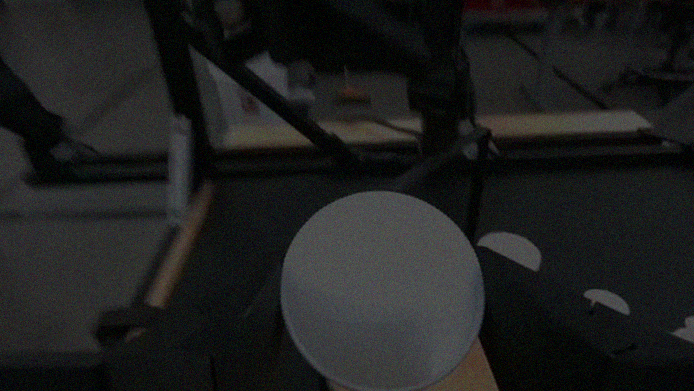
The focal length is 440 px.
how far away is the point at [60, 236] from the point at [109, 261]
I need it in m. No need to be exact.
Approx. 0.39 m
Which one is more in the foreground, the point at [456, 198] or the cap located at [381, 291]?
The cap located at [381, 291]
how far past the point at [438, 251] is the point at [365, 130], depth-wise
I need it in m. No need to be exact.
Approx. 0.67 m
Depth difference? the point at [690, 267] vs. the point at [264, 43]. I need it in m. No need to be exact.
Approx. 0.28 m
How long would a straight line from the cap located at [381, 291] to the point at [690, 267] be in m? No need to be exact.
Approx. 0.52 m
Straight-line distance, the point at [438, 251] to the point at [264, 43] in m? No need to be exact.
Approx. 0.14 m
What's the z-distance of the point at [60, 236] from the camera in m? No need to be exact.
Approx. 2.03 m
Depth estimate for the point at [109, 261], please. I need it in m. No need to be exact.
Approx. 1.86 m
